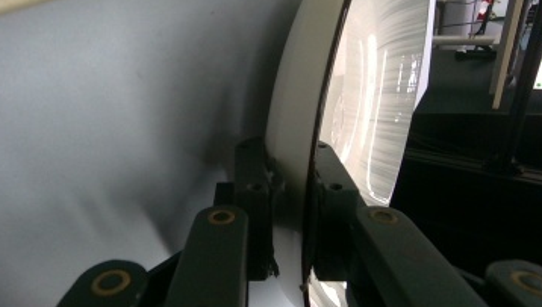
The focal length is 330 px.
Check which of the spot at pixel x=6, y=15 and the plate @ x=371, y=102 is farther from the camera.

the plate @ x=371, y=102

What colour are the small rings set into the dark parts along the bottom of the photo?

The small rings are a brownish gold.

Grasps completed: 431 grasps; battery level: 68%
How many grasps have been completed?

431 grasps

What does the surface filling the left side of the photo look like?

A smooth, plain grey surface

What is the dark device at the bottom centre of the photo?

A robot gripper

